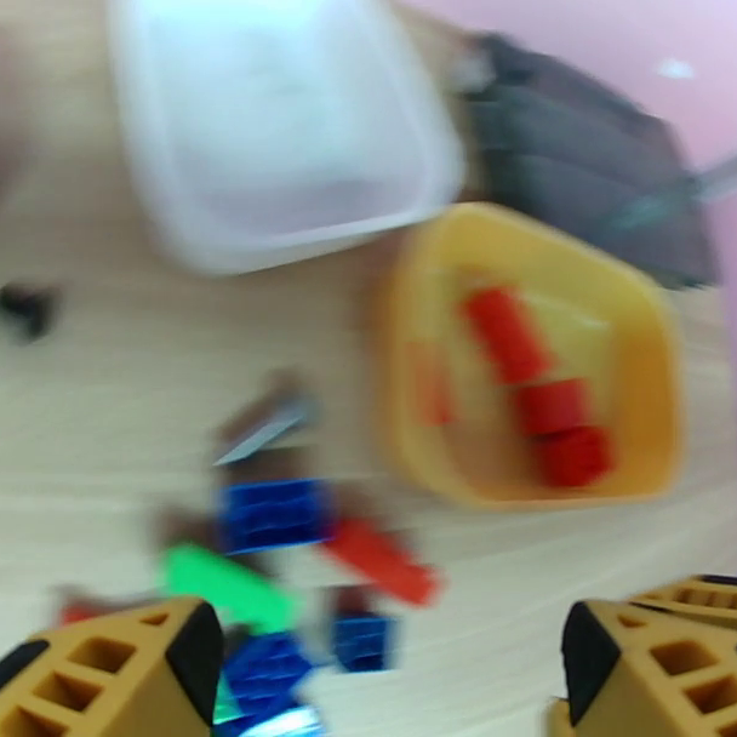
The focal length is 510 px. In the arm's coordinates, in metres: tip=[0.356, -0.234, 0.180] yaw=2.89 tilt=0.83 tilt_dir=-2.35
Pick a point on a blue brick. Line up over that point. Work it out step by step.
Blue brick: at (268, 515)
Where the gripper would land: (233, 545)
Error right in the image: about 0.018 m
Error up in the image: about 0.015 m
Image right, in the arm's axes = (cos(yaw), sin(yaw)) = (cos(2.89), sin(2.89)) = (-0.969, 0.249)
Image up, in the arm's axes = (-sin(yaw), cos(yaw)) = (-0.249, -0.969)
Move = error right * image right + error up * image up = 0.018 * (-0.969, 0.249) + 0.015 * (-0.249, -0.969) = (-0.021, -0.010) m
New position = tip + move = (0.356, -0.234) + (-0.021, -0.010) = (0.335, -0.244) m
Distance to move = sqrt((-0.021)^2 + (-0.010)^2) = 0.023 m
Lined up before moving (within 0.02 m)? 0.023 >= 0.02, so no
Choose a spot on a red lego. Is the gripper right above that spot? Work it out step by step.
Red lego: at (355, 543)
Where the gripper would land: (233, 545)
Error right in the image: about 0.057 m
Error up in the image: about 0.001 m
Image right, in the arm's axes = (cos(yaw), sin(yaw)) = (cos(2.89), sin(2.89)) = (-0.969, 0.249)
Image up, in the arm's axes = (-sin(yaw), cos(yaw)) = (-0.249, -0.969)
Move = error right * image right + error up * image up = 0.057 * (-0.969, 0.249) + 0.001 * (-0.249, -0.969) = (-0.055, 0.013) m
New position = tip + move = (0.356, -0.234) + (-0.055, 0.013) = (0.301, -0.221) m
Distance to move = sqrt((-0.055)^2 + 0.013^2) = 0.057 m
Lined up (within 0.02 m)? 0.057 >= 0.02, so no
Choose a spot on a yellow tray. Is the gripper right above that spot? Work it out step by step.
Yellow tray: at (601, 315)
Where the gripper would land: (233, 545)
Error right in the image: about 0.276 m
Error up in the image: about 0.160 m
Image right, in the arm's axes = (cos(yaw), sin(yaw)) = (cos(2.89), sin(2.89)) = (-0.969, 0.249)
Image up, in the arm's axes = (-sin(yaw), cos(yaw)) = (-0.249, -0.969)
Move = error right * image right + error up * image up = 0.276 * (-0.969, 0.249) + 0.160 * (-0.249, -0.969) = (-0.307, -0.086) m
New position = tip + move = (0.356, -0.234) + (-0.307, -0.086) = (0.049, -0.320) m
Distance to move = sqrt((-0.307)^2 + (-0.086)^2) = 0.319 m
Lined up (within 0.02 m)? 0.319 >= 0.02, so no
